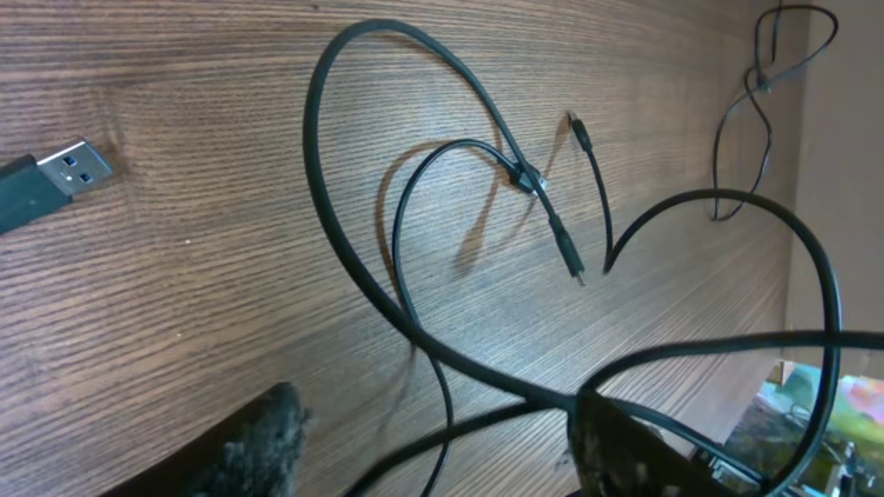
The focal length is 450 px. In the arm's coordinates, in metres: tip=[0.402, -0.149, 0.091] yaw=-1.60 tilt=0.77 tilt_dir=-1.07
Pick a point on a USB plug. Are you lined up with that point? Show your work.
USB plug: pixel (42, 184)
Where the gripper would land if lowered vertically: (266, 314)
Gap right in the picture ≈ -0.063 m
Gap up in the picture ≈ 0.049 m
Picture right, in the arm's axes = (cos(yaw), sin(yaw)) = (cos(-1.60), sin(-1.60)) = (-0.029, -1.000)
Picture up, in the arm's axes = (-sin(yaw), cos(yaw)) = (1.000, -0.029)
Move = gap right × picture right + gap up × picture up = -0.063 × (-0.029, -1.000) + 0.049 × (1.000, -0.029) = (0.051, 0.062) m
Goal = tip + move = (0.402, -0.149) + (0.051, 0.062) = (0.453, -0.087) m
Length of the move = √(0.051² + 0.062²) = 0.080 m
Lined up (within 0.02 m)? 0.080 ≥ 0.02, so no
